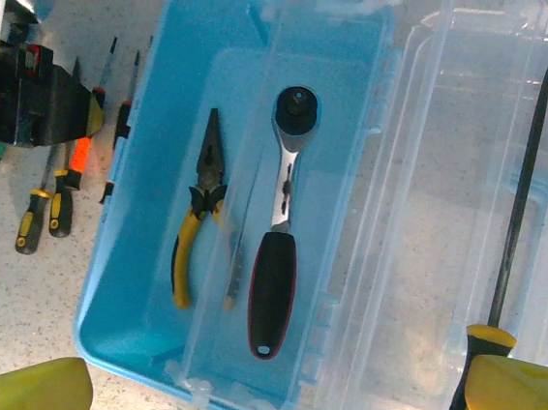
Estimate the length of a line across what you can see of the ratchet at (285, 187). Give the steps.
Real size ≈ 14.6 cm
Opposite edges: (262, 359), (300, 86)
Size in pixels = √((300 − 262)² + (359 − 86)²) = 276 px
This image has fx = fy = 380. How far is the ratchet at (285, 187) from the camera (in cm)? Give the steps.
Depth = focal length × real size ÷ size in pixels = 380 × 14.6 ÷ 276 = 20.1 cm
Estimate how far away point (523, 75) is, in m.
0.261
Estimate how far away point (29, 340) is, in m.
0.344
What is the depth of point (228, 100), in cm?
31.3
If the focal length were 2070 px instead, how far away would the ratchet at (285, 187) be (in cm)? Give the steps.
Depth = focal length × real size ÷ size in pixels = 2070 × 14.6 ÷ 276 = 109.5 cm
